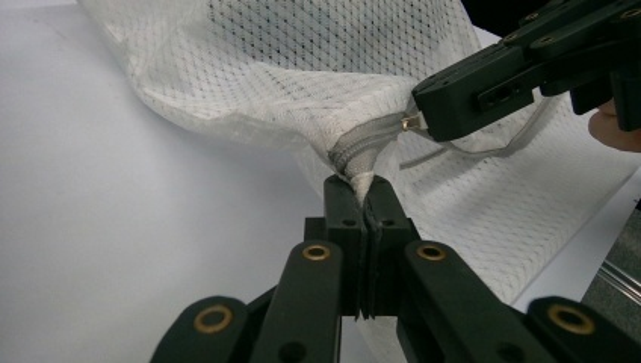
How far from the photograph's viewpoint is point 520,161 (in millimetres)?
228

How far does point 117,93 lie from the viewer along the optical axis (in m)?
0.221

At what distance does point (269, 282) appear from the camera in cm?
14.4

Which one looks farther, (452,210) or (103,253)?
(452,210)

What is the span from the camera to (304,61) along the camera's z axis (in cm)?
22.6

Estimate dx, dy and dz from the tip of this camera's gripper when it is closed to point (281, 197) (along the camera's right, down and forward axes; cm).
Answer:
(-3.0, 0.1, 6.4)

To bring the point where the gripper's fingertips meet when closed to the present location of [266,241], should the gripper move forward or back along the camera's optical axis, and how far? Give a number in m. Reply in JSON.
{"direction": "forward", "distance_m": 0.044}

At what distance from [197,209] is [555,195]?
215 millimetres

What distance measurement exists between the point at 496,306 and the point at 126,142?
0.202 metres

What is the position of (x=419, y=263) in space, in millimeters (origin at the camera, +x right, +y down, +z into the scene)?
(20, 17, 67)

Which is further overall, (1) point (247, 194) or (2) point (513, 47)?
(1) point (247, 194)

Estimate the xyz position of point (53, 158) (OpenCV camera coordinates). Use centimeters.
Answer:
(-14.4, -1.3, 17.5)

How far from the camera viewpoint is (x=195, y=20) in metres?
0.204

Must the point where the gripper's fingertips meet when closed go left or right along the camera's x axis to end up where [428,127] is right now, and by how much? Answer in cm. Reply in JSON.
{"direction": "right", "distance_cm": 3.1}

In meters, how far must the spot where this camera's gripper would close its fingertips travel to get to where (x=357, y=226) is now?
0.034

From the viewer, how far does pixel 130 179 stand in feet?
0.565

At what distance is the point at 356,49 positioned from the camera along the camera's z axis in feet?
0.773

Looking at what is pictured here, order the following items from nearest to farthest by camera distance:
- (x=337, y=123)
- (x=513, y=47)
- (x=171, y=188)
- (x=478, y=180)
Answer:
(x=337, y=123) → (x=513, y=47) → (x=171, y=188) → (x=478, y=180)

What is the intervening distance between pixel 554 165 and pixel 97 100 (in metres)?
0.314

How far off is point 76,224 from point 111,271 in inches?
1.29

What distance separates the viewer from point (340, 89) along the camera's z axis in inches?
5.10

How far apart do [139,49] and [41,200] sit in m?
0.115

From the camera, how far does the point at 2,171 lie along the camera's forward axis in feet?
0.542

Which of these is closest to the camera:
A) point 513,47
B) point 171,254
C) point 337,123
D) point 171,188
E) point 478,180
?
point 337,123

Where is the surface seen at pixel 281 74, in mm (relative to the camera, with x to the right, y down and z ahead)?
(-21, -57, 175)

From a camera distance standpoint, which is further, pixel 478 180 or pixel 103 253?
pixel 478 180

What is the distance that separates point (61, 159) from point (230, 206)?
0.318ft
